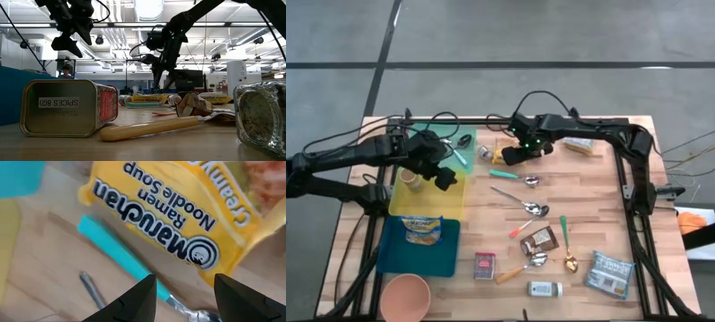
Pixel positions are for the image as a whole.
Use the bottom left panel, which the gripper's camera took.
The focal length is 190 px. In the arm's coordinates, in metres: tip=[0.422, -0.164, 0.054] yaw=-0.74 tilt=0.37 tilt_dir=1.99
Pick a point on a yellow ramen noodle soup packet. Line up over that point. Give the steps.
Yellow ramen noodle soup packet: at (172, 214)
Spot straight below the gripper: (196, 274)
Offset right in the picture ≈ -0.017 m
Offset up in the picture ≈ 0.039 m
Picture right, in the arm's axes = (cos(yaw), sin(yaw)) = (cos(-0.74), sin(-0.74)) = (0.738, -0.674)
Picture up, in the arm's axes = (-sin(yaw), cos(yaw)) = (0.674, 0.738)
Move = offset right × picture right + offset up × picture up = -0.017 × (0.738, -0.674) + 0.039 × (0.674, 0.738) = (0.014, 0.040) m
Target = tip + move = (0.422, -0.164) + (0.014, 0.040) = (0.436, -0.124) m
Distance to move = √(0.014² + 0.040²) = 0.042 m
Lined up before moving (within 0.02 m)? 0.042 ≥ 0.02, so no
